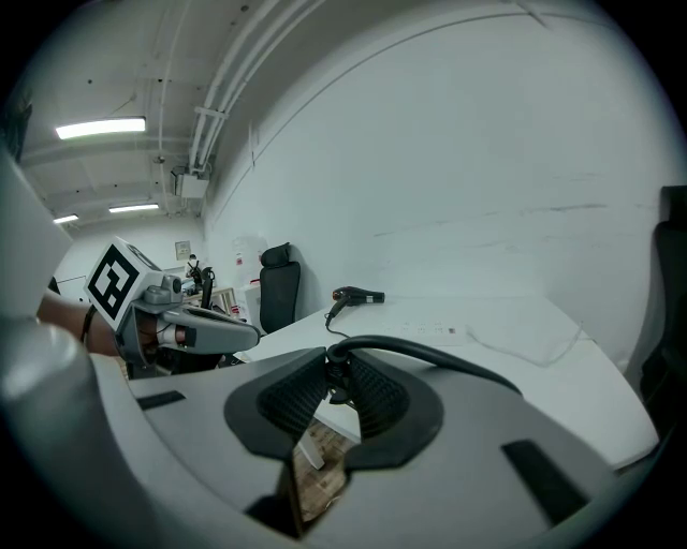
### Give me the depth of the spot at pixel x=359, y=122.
Looks like 26.6 in.

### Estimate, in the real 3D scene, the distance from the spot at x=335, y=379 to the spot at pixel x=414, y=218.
About 26.6 in.

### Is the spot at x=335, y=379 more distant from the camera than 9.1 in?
Nope.

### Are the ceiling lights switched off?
No, the ceiling lights are on.

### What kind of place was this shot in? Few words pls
Indoor office or workshop room

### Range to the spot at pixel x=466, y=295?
I'd estimate 21.4 in.

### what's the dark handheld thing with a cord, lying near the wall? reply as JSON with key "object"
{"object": "hair dryer"}

